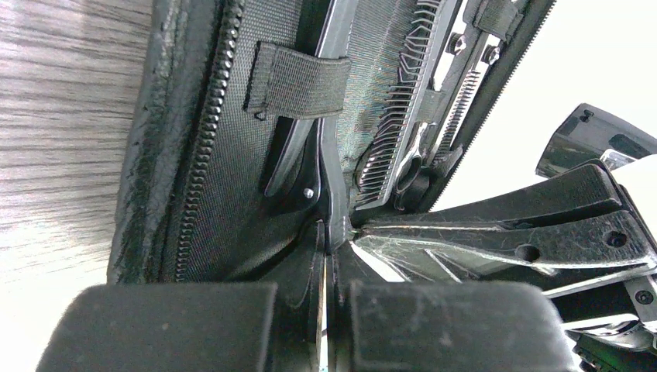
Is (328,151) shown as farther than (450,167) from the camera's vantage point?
No

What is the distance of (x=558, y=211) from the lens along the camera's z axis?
15.9 centimetres

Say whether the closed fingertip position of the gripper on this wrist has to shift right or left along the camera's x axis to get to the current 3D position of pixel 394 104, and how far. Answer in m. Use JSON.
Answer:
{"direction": "right", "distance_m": 0.033}

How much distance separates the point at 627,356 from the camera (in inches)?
8.95

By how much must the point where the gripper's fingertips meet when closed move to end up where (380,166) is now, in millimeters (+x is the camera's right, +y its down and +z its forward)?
(28, -28, 14)

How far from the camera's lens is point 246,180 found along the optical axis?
110 mm

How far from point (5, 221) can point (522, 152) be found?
467 millimetres

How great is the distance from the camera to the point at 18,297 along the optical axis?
85 mm

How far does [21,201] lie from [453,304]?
0.092 metres

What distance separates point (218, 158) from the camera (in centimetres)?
9.7

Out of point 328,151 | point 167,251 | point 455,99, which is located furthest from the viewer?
point 455,99

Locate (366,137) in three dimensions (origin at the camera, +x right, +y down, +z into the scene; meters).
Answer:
(0.017, -0.023, 0.154)

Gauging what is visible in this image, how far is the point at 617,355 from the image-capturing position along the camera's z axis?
231mm

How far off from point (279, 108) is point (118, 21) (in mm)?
45

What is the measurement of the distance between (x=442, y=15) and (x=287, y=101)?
0.085m

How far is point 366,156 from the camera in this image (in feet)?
0.520

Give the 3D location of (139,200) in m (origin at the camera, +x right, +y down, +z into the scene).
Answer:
(-0.051, 0.004, 0.089)

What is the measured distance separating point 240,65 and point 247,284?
0.069m

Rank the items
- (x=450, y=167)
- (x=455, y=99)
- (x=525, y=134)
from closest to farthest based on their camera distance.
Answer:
(x=455, y=99) < (x=450, y=167) < (x=525, y=134)

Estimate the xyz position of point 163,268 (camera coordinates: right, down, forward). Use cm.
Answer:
(-5.1, 2.5, 10.3)

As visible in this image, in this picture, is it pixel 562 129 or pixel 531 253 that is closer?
pixel 531 253

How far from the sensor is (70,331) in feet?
0.102

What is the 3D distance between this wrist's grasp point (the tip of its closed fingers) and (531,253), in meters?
0.099

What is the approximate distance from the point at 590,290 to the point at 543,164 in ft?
1.413

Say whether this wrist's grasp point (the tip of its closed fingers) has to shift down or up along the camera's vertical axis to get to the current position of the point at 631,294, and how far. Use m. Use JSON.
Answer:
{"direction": "down", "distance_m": 0.029}

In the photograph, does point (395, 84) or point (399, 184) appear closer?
point (395, 84)

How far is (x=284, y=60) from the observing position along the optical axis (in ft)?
0.306
